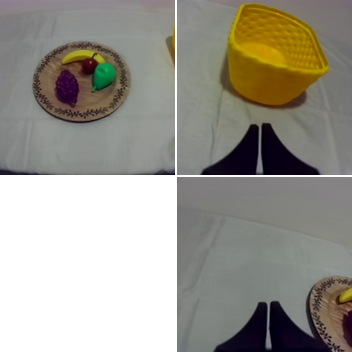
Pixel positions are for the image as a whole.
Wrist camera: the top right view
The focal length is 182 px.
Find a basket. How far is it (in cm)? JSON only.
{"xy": [271, 63], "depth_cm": 23.9}
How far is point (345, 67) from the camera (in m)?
0.529
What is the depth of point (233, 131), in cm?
27.1
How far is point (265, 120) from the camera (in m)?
0.304
